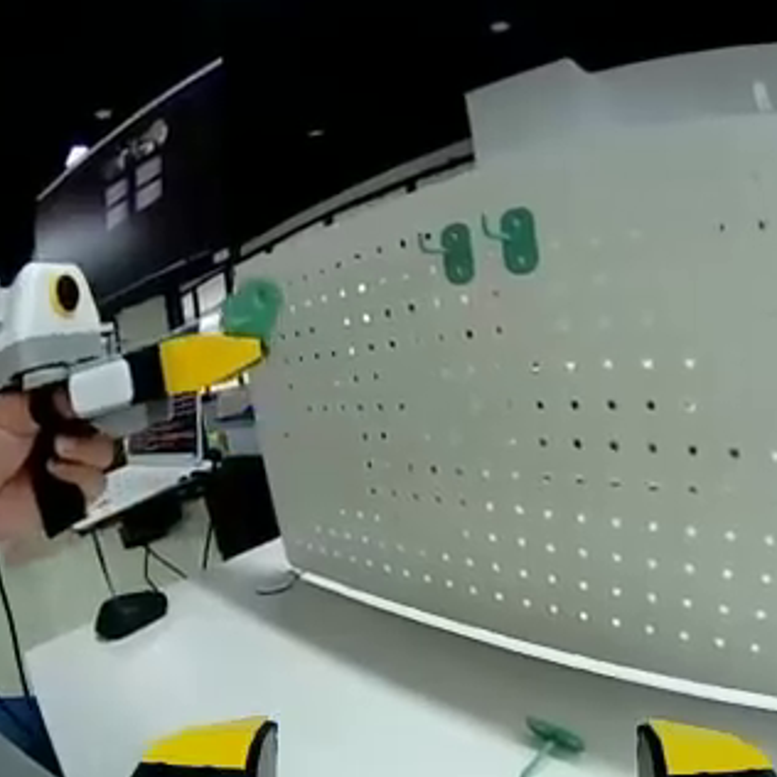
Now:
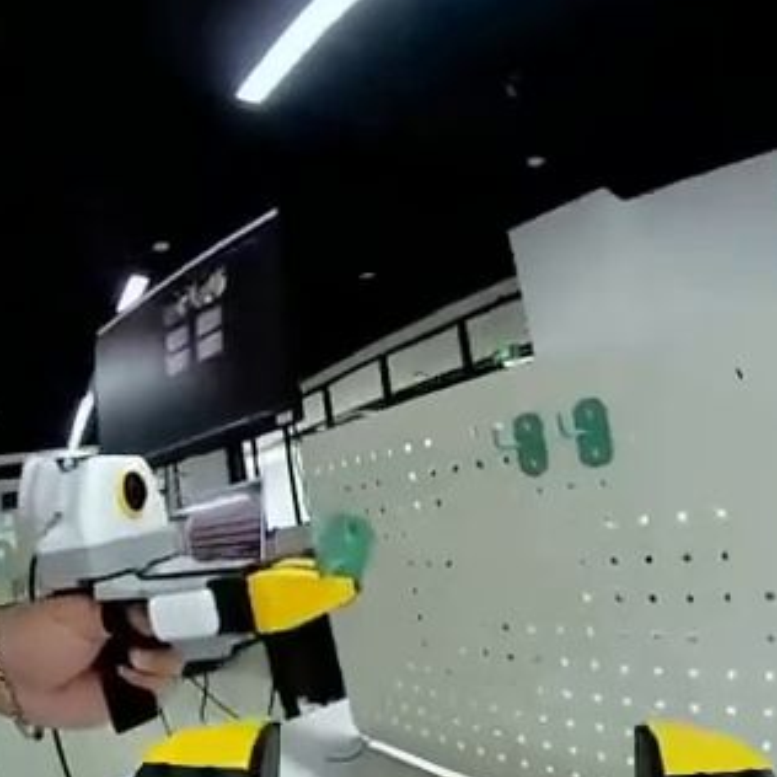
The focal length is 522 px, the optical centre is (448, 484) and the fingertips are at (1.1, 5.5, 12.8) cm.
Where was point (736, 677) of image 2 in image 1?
[665, 532]
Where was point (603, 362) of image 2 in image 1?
[537, 177]
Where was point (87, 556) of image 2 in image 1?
[19, 352]
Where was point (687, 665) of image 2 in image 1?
[615, 516]
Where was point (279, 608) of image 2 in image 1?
[186, 367]
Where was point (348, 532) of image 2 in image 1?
[257, 298]
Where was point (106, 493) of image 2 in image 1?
[41, 293]
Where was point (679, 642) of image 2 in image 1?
[610, 493]
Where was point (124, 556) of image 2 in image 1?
[54, 351]
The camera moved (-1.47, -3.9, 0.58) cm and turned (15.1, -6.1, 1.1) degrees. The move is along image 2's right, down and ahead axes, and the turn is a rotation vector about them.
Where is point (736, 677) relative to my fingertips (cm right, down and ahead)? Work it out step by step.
Match in image 1: (665, 532)
Lens distortion: too large to triangulate
Depth by eye ≈ 27.2 cm
Right of the camera ≈ 17.9 cm
Down from the camera ≈ 12.0 cm
From the fingertips = (right, down, depth) - fingertips = (17.9, 12.0, 27.2) - (1.1, 5.5, 12.8) = (16.8, 6.5, 14.4) cm
Would closing now pinch that exact spot? no
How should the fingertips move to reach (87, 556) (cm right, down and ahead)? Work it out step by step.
Match in image 1: (19, 352)
Lens distortion: too large to triangulate
Depth by eye ≈ 21.0 cm
Right of the camera ≈ -17.8 cm
Down from the camera ≈ 3.6 cm
From the fingertips = (right, down, depth) - fingertips = (-17.8, 3.6, 21.0) - (1.1, 5.5, 12.8) = (-18.9, -1.9, 8.2) cm
Would closing now pinch that exact spot? no
